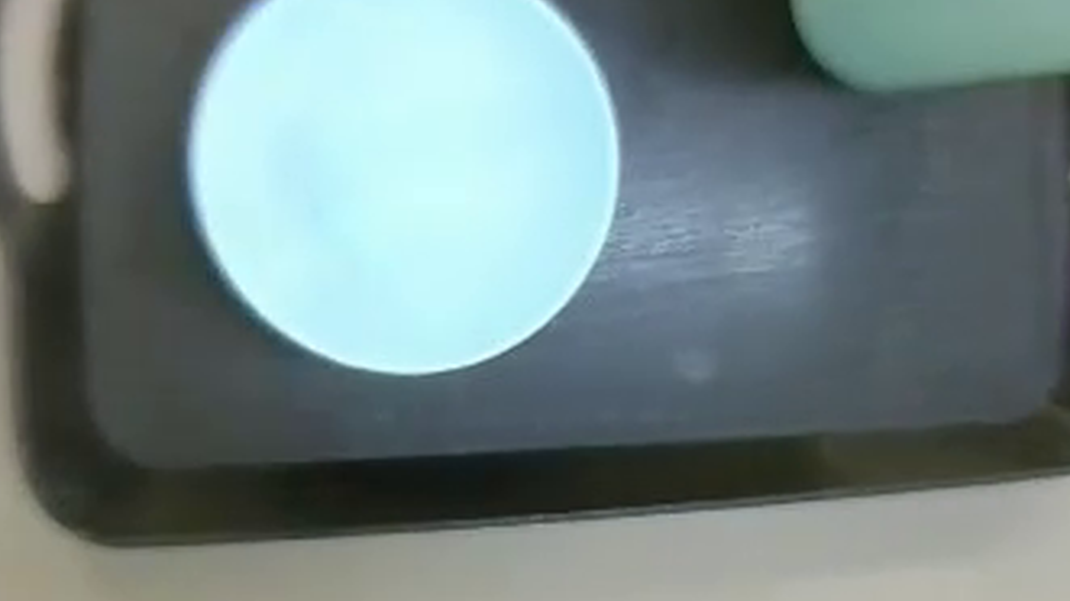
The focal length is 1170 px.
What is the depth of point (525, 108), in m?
0.333
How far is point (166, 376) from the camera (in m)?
0.346
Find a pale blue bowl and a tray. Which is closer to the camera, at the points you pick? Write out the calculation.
Pale blue bowl: at (399, 134), depth ~ 32.5 cm
Tray: at (851, 292), depth ~ 43.8 cm
Comparison: 32.5 < 43.8
Answer: pale blue bowl
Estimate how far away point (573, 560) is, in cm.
41.0
